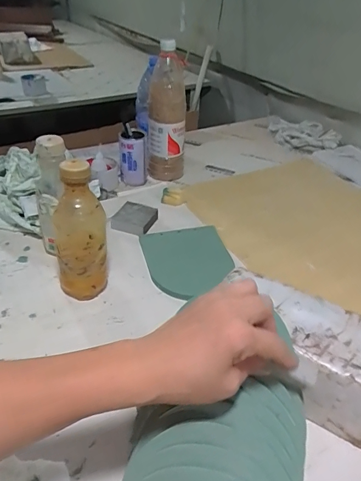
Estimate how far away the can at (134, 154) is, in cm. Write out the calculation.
Edges: (127, 122), (128, 185)
Actual size: about 14.8 cm
Size in pixels = sqrt((128 - 127)^2 + (185 - 122)^2) = 63 px
Focal length: about 380 px
Depth = focal length * actual size / size in pixels = 380 * 14.8 / 63 = 89.3 cm
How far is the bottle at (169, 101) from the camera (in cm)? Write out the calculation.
Edges: (166, 38), (166, 181)
Actual size: about 33.3 cm
Size in pixels = 181 - 38 = 143 px
Depth = focal length * actual size / size in pixels = 380 * 33.3 / 143 = 88.5 cm
